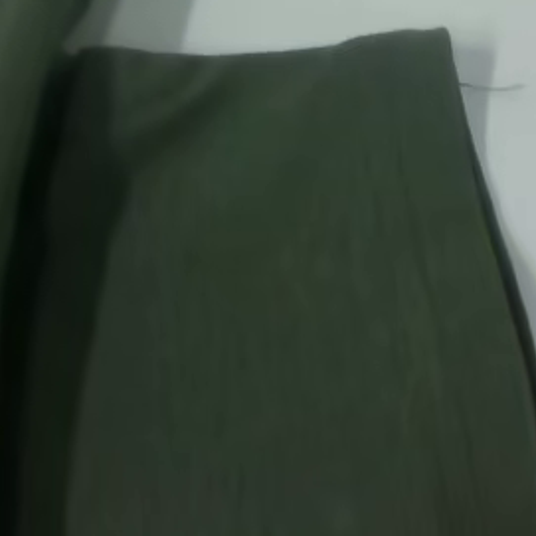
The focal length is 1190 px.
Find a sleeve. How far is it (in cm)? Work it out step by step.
Position in the image: (289, 345)
Opposite edges: (2, 334), (529, 334)
Span in pixels = 529 − 2 = 527 px
Actual span ≈ 9.9 cm
Depth = focal length × actual span ÷ span in pixels = 1190 × 9.9 ÷ 527 = 22.4 cm
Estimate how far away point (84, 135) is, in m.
0.246
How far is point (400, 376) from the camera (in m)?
0.217
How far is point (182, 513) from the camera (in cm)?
21.0
